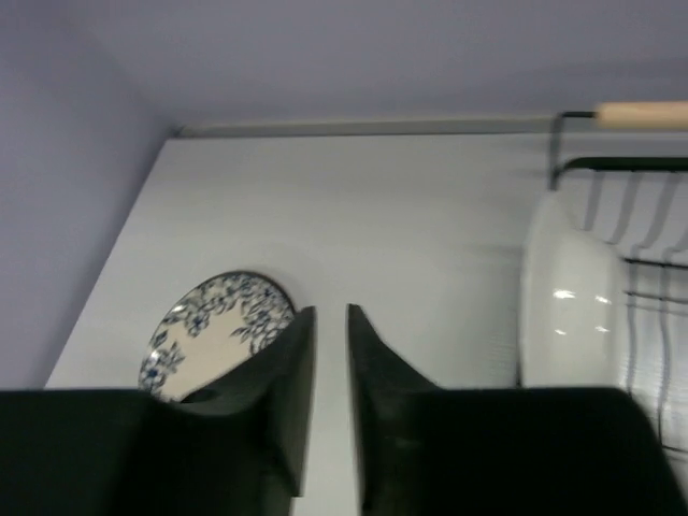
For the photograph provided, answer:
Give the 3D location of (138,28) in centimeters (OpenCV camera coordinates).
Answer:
(-29.8, -33.3, 60.2)

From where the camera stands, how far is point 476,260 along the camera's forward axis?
1.609 ft

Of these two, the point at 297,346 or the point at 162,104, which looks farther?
the point at 162,104

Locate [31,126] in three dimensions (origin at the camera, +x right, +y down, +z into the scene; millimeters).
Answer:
(-448, -192, 599)

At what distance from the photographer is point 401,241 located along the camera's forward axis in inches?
20.97

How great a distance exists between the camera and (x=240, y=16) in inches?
21.36

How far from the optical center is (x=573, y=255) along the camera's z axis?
278 millimetres

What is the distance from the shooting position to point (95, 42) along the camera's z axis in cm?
65.0

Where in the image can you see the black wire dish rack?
(634, 163)

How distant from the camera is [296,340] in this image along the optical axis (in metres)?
0.108

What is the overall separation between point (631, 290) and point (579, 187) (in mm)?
134

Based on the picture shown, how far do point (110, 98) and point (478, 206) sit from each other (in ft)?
2.036

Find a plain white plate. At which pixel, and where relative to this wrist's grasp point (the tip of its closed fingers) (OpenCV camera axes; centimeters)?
[564,302], offset (14.5, 0.7, 12.0)

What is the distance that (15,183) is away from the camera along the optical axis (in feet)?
1.928

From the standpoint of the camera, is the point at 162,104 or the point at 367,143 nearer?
the point at 367,143

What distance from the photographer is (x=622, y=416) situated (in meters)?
0.032

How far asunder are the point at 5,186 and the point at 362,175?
1.614 ft

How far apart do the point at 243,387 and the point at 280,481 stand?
0.018m

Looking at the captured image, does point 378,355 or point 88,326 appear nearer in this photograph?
point 378,355
